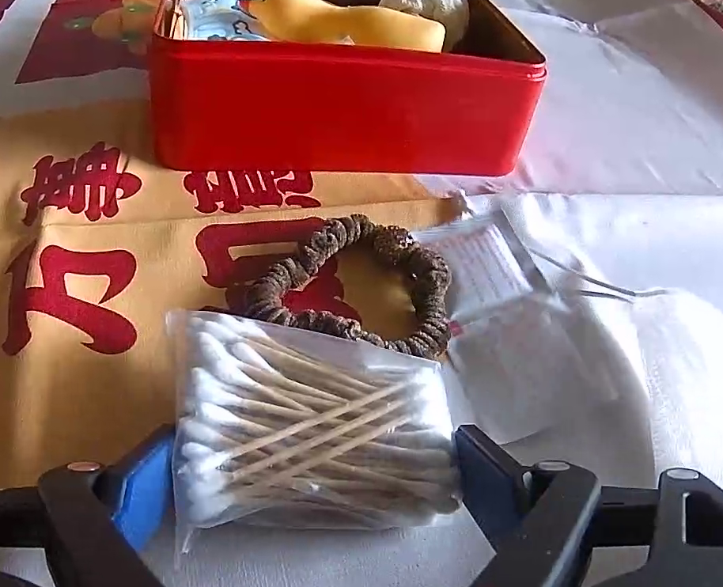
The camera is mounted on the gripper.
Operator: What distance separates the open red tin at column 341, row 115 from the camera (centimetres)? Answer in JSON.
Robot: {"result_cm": 25.0}
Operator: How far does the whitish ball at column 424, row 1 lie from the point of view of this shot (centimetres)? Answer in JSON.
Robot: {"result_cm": 31.2}
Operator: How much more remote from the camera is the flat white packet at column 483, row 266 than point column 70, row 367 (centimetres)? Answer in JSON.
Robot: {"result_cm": 5.6}
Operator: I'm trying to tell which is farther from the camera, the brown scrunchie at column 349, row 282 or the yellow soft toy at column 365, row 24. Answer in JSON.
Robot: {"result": "yellow soft toy"}
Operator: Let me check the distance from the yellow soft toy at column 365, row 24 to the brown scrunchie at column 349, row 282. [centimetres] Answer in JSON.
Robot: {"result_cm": 14.3}
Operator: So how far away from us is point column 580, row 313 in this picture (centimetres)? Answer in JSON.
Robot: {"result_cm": 20.2}
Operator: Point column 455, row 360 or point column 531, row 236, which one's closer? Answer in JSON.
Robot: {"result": "point column 455, row 360"}
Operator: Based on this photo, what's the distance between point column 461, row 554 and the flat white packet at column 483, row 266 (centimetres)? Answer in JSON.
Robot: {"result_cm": 11.3}
